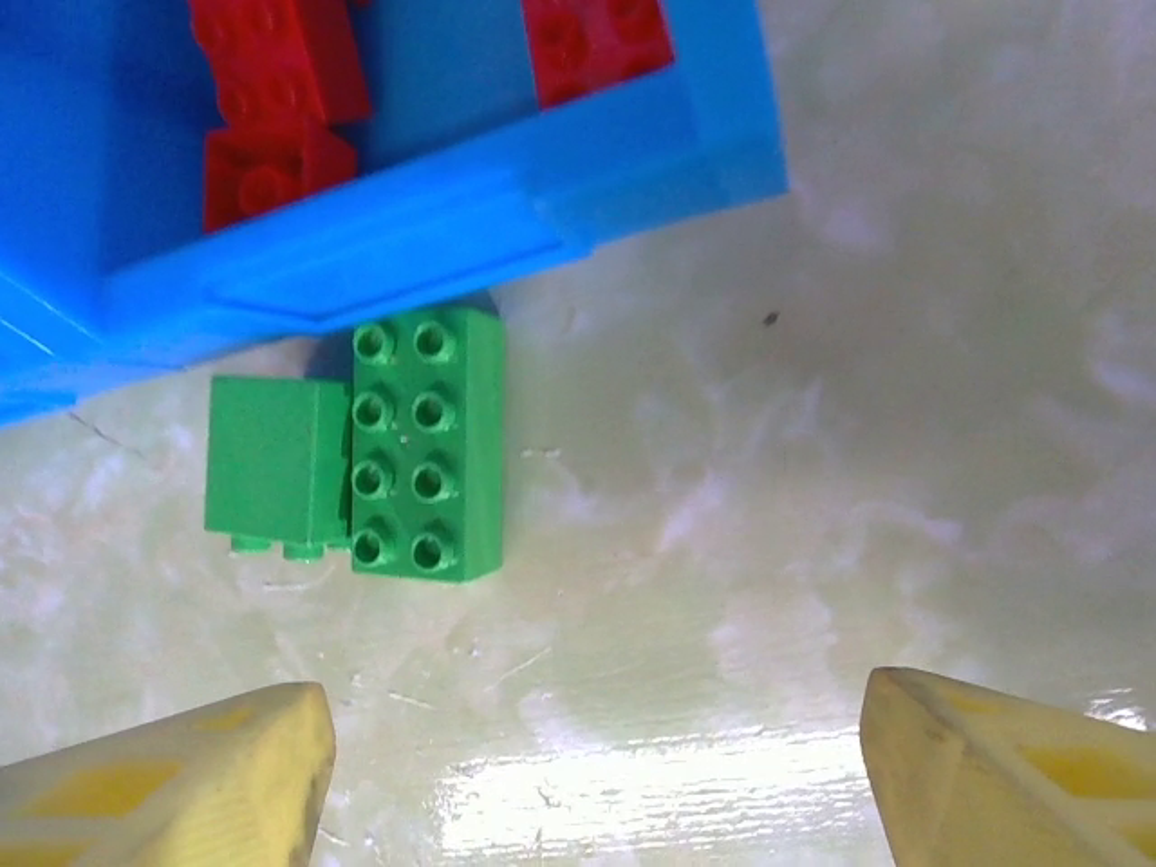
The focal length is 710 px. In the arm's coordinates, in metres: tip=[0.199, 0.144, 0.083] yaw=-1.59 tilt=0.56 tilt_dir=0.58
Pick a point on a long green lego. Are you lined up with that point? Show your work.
Long green lego: pixel (428, 443)
Spot straight below the gripper: (703, 595)
Error right in the image ≈ -0.059 m
Error up in the image ≈ 0.037 m
Image right, in the arm's axes = (cos(yaw), sin(yaw)) = (cos(-1.59), sin(-1.59)) = (-0.019, -1.000)
Image up, in the arm's axes = (-sin(yaw), cos(yaw)) = (1.000, -0.019)
Move = error right · image right + error up · image up = -0.059 · (-0.019, -1.000) + 0.037 · (1.000, -0.019) = (0.038, 0.058) m
Target = tip + move = (0.199, 0.144) + (0.038, 0.058) = (0.237, 0.202) m
Distance to move = √(0.038² + 0.058²) = 0.069 m
Lined up (within 0.02 m)? 0.069 ≥ 0.02, so no
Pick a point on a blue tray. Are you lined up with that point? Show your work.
Blue tray: pixel (452, 199)
Spot straight below the gripper: (703, 595)
Error right in the image ≈ -0.033 m
Error up in the image ≈ 0.080 m
Image right, in the arm's axes = (cos(yaw), sin(yaw)) = (cos(-1.59), sin(-1.59)) = (-0.019, -1.000)
Image up, in the arm's axes = (-sin(yaw), cos(yaw)) = (1.000, -0.019)
Move = error right · image right + error up · image up = -0.033 · (-0.019, -1.000) + 0.080 · (1.000, -0.019) = (0.081, 0.031) m
Target = tip + move = (0.199, 0.144) + (0.081, 0.031) = (0.280, 0.175) m
Distance to move = √(0.081² + 0.031²) = 0.087 m
Lined up (within 0.02 m)? 0.087 ≥ 0.02, so no
